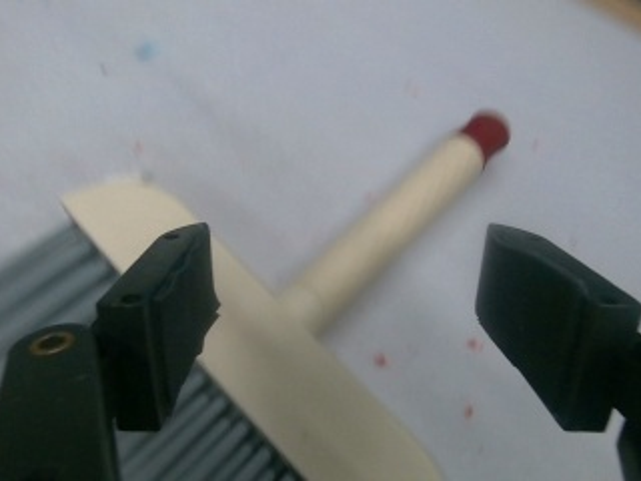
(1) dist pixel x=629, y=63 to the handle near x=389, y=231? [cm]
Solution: 24.0
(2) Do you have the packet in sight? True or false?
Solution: False.
